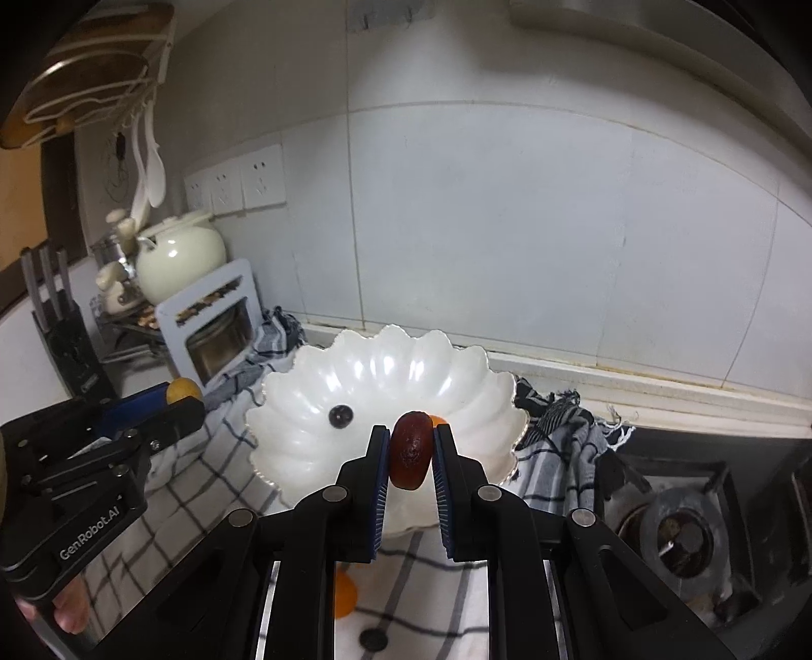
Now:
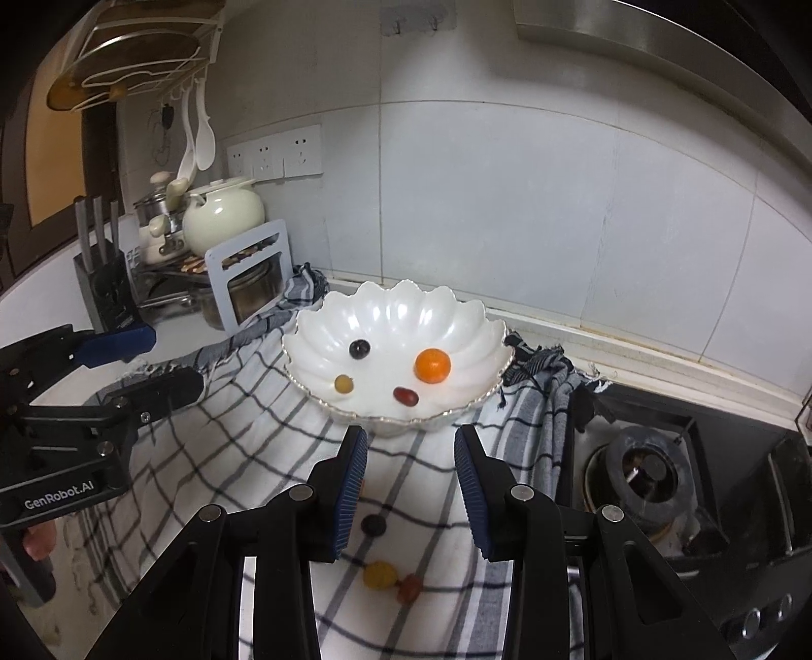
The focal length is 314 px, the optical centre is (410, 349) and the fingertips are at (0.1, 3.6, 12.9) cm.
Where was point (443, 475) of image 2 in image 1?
[449, 573]
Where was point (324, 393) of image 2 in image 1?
[302, 477]
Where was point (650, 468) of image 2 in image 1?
[687, 540]
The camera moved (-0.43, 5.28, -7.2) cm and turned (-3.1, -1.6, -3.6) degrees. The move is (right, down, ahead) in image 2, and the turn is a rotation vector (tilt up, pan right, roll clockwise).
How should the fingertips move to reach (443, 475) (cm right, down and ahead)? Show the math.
Same point in image 1: (449, 573)
Lens distortion: too large to triangulate
Depth by eye ≈ 29.1 cm
Right of the camera ≈ 3.3 cm
Down from the camera ≈ 12.5 cm
From the fingertips = (right, down, depth) - fingertips = (3.3, 12.5, 29.1) - (0.1, 3.6, 12.9) = (3.2, 8.9, 16.2) cm
Between the fingers? no
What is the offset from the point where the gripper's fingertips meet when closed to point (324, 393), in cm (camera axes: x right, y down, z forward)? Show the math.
Same point in image 1: (302, 477)
Lens distortion: too large to triangulate
Depth by eye ≈ 35.8 cm
Right of the camera ≈ -10.1 cm
Down from the camera ≈ 5.2 cm
From the fingertips = (right, down, depth) - fingertips = (-10.1, 5.2, 35.8) - (0.1, 3.6, 12.9) = (-10.2, 1.6, 22.9) cm
Between the fingers? no
